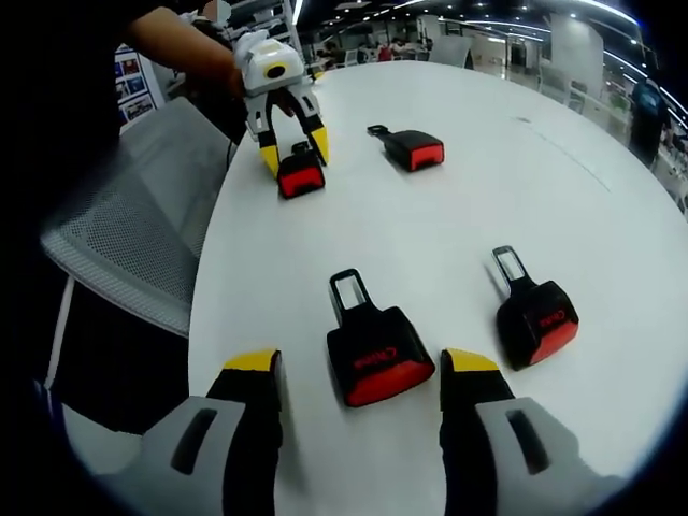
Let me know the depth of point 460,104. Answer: 39.6 centimeters
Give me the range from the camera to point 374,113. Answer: 40.0 centimeters
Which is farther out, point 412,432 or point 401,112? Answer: Point 401,112
